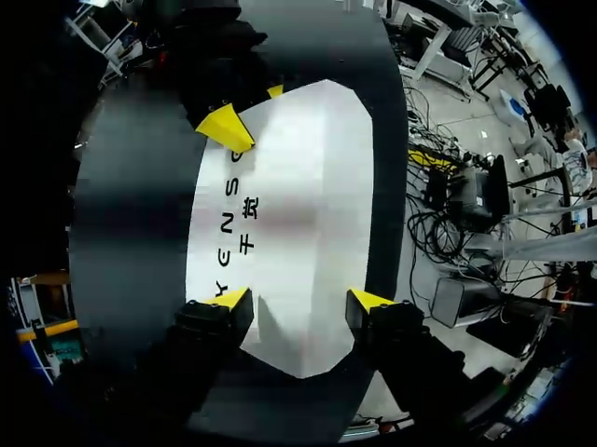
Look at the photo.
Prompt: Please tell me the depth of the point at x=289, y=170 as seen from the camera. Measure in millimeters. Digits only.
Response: 107

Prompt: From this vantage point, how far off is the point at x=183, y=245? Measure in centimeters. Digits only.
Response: 20.9

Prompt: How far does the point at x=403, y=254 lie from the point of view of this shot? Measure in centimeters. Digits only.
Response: 83.8

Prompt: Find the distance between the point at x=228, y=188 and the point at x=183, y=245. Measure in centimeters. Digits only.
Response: 12.6

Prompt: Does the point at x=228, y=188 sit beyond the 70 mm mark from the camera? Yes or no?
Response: yes

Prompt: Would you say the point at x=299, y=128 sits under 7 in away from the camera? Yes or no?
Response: yes

